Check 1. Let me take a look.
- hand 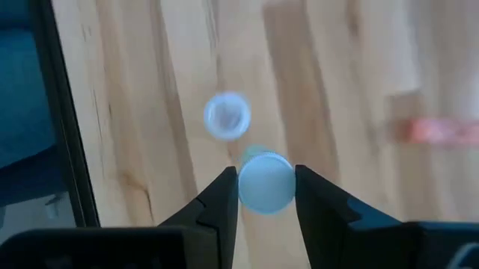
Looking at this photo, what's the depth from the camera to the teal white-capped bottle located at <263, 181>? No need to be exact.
~105 mm

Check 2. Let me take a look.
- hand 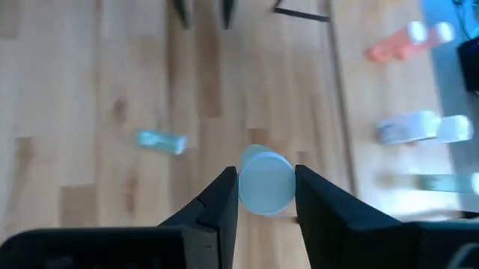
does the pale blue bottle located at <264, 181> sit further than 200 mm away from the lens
Nope

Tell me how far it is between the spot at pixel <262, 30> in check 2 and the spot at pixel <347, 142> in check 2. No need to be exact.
~271 mm

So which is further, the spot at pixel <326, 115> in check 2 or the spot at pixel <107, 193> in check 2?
The spot at pixel <326, 115> in check 2

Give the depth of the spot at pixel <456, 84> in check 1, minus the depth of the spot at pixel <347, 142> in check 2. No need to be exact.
-79 mm

